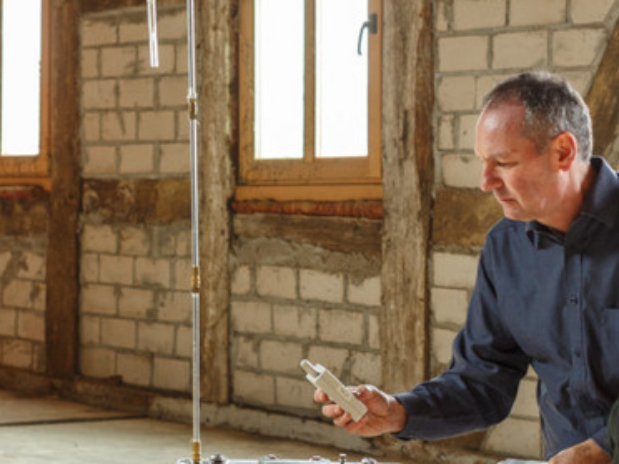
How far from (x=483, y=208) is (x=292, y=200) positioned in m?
1.09

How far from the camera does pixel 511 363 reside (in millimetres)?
3257

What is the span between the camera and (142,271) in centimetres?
735

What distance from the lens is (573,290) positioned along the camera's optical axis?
3.02 meters

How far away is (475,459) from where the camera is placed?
18.9ft

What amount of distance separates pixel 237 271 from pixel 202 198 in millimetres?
359

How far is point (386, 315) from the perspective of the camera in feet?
19.9

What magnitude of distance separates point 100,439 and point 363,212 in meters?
1.48

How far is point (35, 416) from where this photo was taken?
23.4 feet

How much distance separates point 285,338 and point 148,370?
99 centimetres

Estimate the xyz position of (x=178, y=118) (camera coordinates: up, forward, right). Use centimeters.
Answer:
(52, 711, -60)

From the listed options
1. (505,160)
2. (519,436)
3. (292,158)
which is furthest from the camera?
(292,158)

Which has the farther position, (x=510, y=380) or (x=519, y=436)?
(x=519, y=436)

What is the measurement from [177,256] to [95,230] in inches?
26.7

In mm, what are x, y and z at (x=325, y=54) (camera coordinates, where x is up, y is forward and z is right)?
(746, 6499, 66)

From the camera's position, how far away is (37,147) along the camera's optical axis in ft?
26.4

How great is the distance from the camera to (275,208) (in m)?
6.61

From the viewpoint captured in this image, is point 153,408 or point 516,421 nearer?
point 516,421

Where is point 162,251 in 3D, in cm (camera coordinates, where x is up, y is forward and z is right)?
(-9, 723, -69)

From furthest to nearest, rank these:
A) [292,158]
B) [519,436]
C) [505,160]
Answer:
1. [292,158]
2. [519,436]
3. [505,160]

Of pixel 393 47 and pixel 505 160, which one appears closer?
pixel 505 160

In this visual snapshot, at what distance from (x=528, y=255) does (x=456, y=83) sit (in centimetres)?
277

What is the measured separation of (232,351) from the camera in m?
6.85
